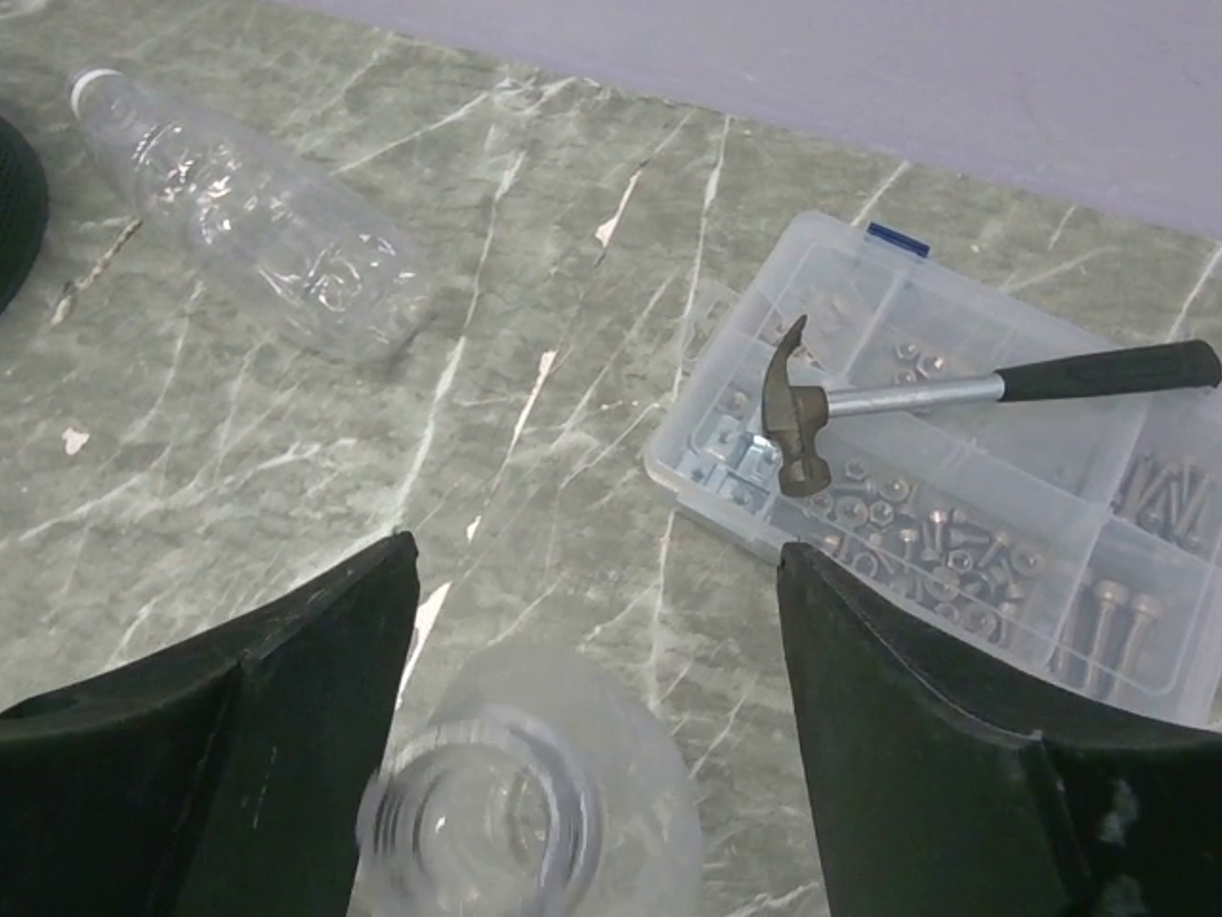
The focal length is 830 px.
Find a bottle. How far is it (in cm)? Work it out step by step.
Location: (281, 234)
Edge pixels: (200, 267), (285, 149)
Apparent size = sqrt((285 - 200)^2 + (267 - 149)^2) = 145 px
True size ≈ 6.4 cm
Depth = focal length * true size / apparent size = 830 * 6.4 / 145 = 36.6 cm
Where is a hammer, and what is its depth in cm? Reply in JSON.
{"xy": [1159, 367], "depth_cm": 29.6}
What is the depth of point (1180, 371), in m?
0.30
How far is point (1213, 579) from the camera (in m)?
0.28
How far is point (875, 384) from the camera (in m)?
0.30
